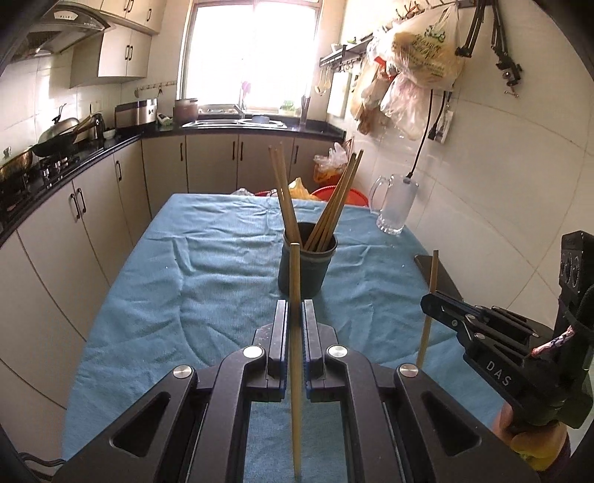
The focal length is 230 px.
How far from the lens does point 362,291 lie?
1.312ft

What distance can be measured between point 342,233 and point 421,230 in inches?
14.75

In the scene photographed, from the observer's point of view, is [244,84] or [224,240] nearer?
[224,240]

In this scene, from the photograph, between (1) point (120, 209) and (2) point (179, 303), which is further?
(1) point (120, 209)

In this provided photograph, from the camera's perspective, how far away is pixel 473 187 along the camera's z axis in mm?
479

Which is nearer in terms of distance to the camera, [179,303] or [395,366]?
[395,366]

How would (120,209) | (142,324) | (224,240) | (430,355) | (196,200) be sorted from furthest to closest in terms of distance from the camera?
(120,209) > (196,200) > (224,240) > (430,355) > (142,324)

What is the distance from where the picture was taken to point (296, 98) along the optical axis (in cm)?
173.1

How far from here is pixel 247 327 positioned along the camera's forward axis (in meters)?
0.31

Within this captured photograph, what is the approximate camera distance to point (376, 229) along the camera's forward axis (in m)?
0.60

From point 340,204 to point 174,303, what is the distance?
0.30 metres

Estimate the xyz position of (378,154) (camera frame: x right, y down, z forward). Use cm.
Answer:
(40.6, -46.0, 100.6)

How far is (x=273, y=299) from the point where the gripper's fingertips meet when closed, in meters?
0.23

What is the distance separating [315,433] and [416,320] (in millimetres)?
266

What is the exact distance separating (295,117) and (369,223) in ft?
5.20

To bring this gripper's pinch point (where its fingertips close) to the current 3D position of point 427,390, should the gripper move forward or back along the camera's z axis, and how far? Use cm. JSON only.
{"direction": "back", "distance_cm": 7.7}

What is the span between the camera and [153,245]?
40.7 centimetres

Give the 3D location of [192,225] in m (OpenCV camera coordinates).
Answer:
(-0.235, -0.051, 0.485)

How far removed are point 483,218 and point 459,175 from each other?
0.16 meters

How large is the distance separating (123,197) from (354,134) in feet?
4.93

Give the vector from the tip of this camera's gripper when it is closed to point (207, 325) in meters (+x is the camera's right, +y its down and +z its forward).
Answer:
(-0.125, 0.076, 0.165)

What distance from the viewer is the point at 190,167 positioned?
1403 millimetres

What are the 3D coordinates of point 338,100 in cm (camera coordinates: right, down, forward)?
(31.9, -108.5, 141.5)

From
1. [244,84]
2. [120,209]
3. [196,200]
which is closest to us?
[196,200]

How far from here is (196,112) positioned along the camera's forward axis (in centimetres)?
149.9

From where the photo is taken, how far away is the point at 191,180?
1.46m

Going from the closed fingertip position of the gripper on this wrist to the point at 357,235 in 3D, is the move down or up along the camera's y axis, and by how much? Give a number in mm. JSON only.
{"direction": "up", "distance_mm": 65}
